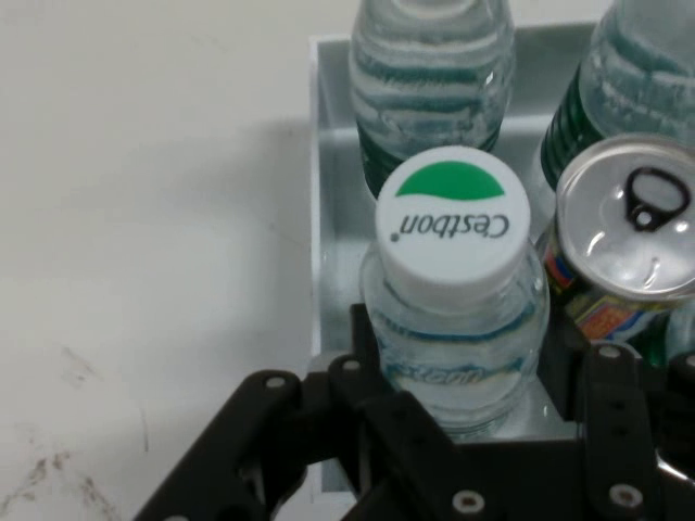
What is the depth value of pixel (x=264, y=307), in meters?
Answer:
It's roughly 0.343 meters from the lens.
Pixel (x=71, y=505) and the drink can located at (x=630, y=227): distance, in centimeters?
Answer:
Somewhere around 27.8 centimeters.
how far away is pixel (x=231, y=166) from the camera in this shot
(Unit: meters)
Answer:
Pixel (x=231, y=166) sits about 0.371 meters away.
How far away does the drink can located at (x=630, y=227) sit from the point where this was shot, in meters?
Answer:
0.203 meters.
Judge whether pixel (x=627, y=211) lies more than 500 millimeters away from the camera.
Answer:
No
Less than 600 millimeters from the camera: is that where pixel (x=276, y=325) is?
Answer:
Yes
